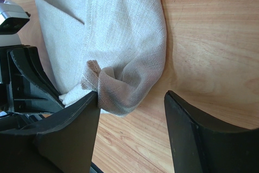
the rounded cloth at 124,30 distance to camera ... 181 mm
